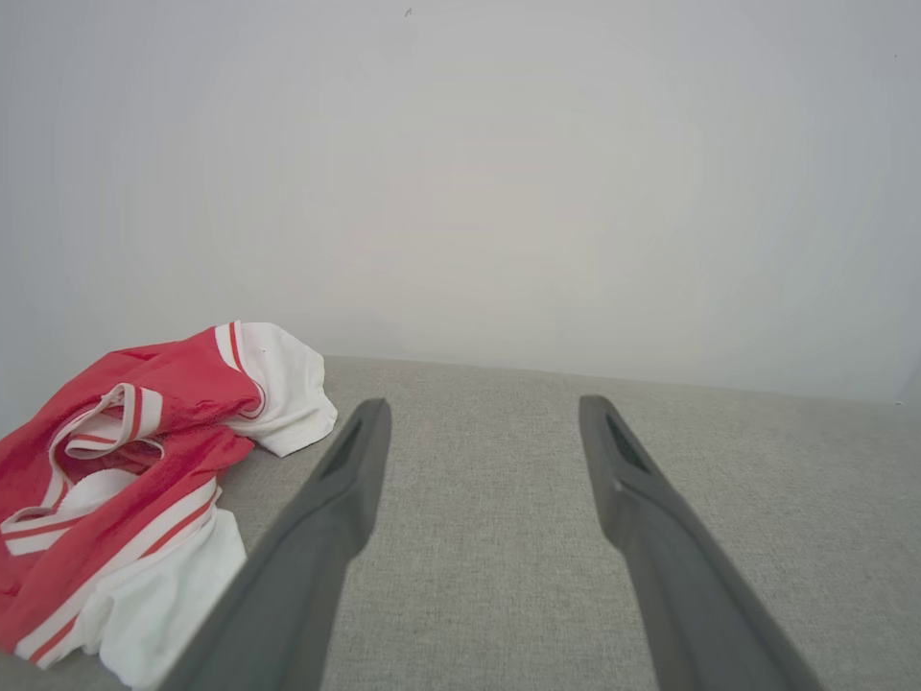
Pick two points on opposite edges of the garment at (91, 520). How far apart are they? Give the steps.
True size ≈ 21.9 cm
Opposite edges: (4, 650), (226, 323)
Size in the image = √((226 − 4)² + (650 − 323)²) = 395 px
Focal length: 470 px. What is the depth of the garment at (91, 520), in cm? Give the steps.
Distance = focal length × true size ÷ size in the image = 470 × 21.9 ÷ 395 = 26.1 cm
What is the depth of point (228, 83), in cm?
46.5
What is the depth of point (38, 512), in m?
0.219
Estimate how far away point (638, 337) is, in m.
0.642
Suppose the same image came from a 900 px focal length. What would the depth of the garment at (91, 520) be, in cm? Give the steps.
Distance = focal length × true size ÷ size in the image = 900 × 21.9 ÷ 395 = 49.9 cm
